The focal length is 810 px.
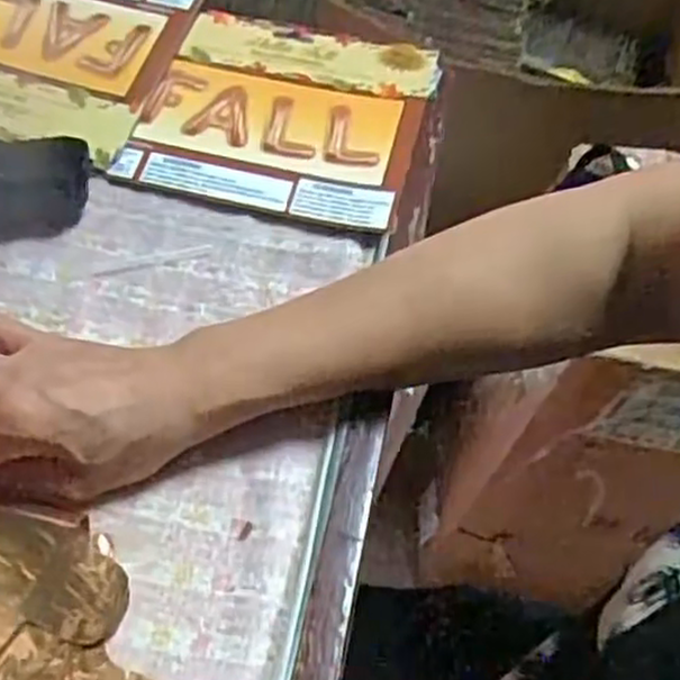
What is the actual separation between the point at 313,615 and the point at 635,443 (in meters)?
0.490

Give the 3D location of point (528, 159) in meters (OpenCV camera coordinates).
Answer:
(0.191, -0.188, 0.912)

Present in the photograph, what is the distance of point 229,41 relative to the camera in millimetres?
552

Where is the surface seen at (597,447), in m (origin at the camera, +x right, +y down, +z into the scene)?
(0.225, 0.099, 0.777)

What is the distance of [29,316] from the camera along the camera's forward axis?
0.430 metres

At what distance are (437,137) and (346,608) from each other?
305 mm

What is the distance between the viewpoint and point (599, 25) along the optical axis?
1.294m

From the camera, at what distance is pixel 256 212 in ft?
1.595

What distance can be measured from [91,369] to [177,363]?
1.59 inches

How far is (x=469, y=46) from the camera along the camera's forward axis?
100.3cm

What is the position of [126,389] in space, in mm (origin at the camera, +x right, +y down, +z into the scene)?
(-98, 23, 361)

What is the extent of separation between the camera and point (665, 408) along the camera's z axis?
2.407ft

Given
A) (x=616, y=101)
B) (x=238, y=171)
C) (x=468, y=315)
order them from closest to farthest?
1. (x=468, y=315)
2. (x=238, y=171)
3. (x=616, y=101)

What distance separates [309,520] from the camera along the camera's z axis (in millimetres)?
388

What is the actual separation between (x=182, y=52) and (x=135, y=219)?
0.464 feet

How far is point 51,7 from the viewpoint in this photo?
1.743 feet

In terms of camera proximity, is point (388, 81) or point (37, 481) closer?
point (37, 481)

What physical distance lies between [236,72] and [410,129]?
121 millimetres

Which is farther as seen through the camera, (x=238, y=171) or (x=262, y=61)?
(x=262, y=61)

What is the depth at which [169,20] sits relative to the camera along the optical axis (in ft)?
1.776

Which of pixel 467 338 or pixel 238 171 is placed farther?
pixel 238 171

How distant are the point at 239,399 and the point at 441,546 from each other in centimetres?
68.0

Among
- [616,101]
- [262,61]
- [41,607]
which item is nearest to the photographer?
[41,607]
